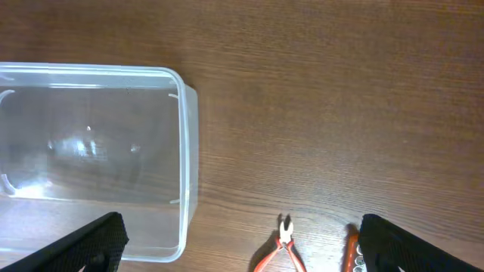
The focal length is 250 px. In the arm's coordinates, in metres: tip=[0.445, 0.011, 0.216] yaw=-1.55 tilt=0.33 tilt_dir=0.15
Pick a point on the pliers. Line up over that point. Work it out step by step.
Pliers: pixel (284, 242)
Going straight down, the gripper lands at: (248, 144)
Offset right in the image ~ 0.049 m
Offset up in the image ~ -0.129 m
Image right, in the arm's axes = (cos(yaw), sin(yaw)) = (cos(-1.55), sin(-1.55)) = (0.021, -1.000)
Image up, in the arm's axes = (-sin(yaw), cos(yaw)) = (1.000, 0.021)
Move = offset right * image right + offset up * image up = 0.049 * (0.021, -1.000) + (-0.129) * (1.000, 0.021) = (-0.128, -0.052) m
New position = tip + move = (0.445, 0.011) + (-0.128, -0.052) = (0.317, -0.041) m
Length of the move = sqrt((-0.128)**2 + (-0.052)**2) = 0.138 m
Lined up before moving (within 0.02 m)? 0.138 >= 0.02, so no
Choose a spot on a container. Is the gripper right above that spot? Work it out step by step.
Container: pixel (100, 120)
Going straight down, the gripper lands at: (248, 144)
Offset right in the image ~ -0.198 m
Offset up in the image ~ 0.031 m
Image right, in the arm's axes = (cos(yaw), sin(yaw)) = (cos(-1.55), sin(-1.55)) = (0.021, -1.000)
Image up, in the arm's axes = (-sin(yaw), cos(yaw)) = (1.000, 0.021)
Move = offset right * image right + offset up * image up = -0.198 * (0.021, -1.000) + 0.031 * (1.000, 0.021) = (0.027, 0.199) m
New position = tip + move = (0.445, 0.011) + (0.027, 0.199) = (0.472, 0.210) m
Length of the move = sqrt(0.027**2 + 0.199**2) = 0.201 m
Lined up (within 0.02 m)? 0.201 >= 0.02, so no
